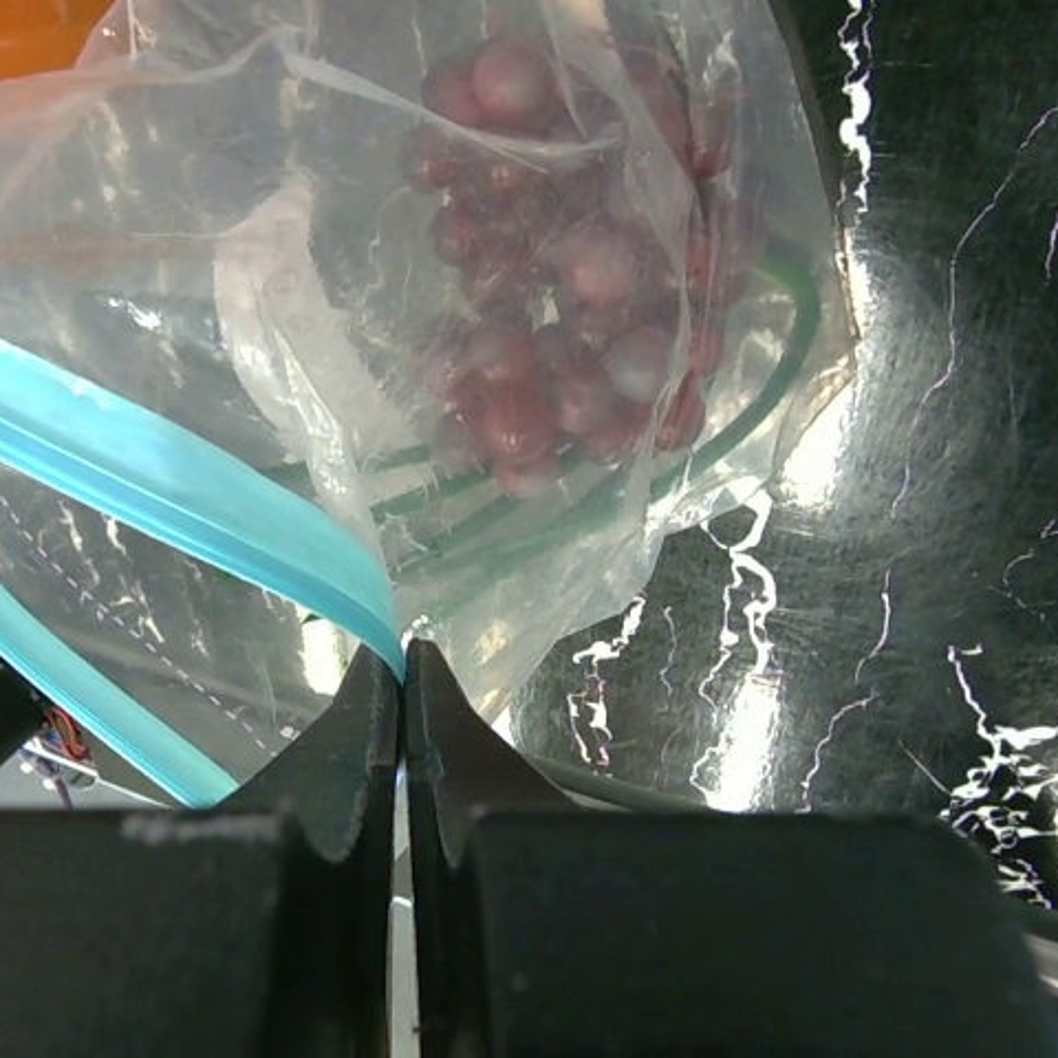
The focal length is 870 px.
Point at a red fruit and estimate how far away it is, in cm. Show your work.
Pixel: (503, 89)
Edges: (472, 84), (554, 84)
Size in the image = 554 - 472 = 82 px
Physical size: about 1.8 cm
Depth = focal length * physical size / size in the image = 870 * 1.8 / 82 = 19.1 cm
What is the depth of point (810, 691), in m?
0.355
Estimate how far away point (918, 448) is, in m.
0.289
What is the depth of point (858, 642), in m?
0.334
